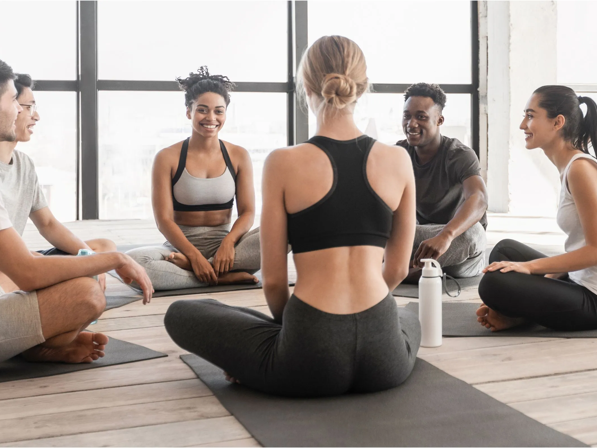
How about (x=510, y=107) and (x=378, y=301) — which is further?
(x=510, y=107)

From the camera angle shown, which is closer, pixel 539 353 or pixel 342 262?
pixel 342 262

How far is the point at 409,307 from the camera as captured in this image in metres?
2.36

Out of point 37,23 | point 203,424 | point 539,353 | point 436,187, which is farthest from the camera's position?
point 37,23

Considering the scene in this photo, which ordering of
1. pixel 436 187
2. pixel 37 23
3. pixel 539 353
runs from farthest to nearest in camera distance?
pixel 37 23, pixel 436 187, pixel 539 353

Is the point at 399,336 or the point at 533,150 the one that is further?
the point at 533,150

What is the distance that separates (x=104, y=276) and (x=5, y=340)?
495 mm

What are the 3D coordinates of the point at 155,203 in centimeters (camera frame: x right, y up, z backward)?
(-64, 9, -286)

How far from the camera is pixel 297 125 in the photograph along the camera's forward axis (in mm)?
6160

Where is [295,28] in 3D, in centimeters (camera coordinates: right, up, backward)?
(-3, 186, -607)

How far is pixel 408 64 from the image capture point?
6.52 meters

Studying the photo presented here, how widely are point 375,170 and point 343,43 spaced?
0.93 feet

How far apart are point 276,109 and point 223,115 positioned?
333cm

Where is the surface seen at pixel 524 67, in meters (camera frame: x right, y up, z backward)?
(2.10, 1.46, -5.96)

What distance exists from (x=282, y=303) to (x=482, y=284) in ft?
2.68

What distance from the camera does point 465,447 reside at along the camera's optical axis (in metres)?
1.23

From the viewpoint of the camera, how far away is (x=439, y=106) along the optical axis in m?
2.94

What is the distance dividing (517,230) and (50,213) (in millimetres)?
3468

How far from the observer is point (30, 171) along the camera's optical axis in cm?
237

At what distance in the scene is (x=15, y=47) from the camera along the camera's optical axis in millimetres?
5497

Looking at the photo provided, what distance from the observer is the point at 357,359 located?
4.67ft

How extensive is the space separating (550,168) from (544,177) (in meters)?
0.10

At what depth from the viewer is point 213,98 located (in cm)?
288
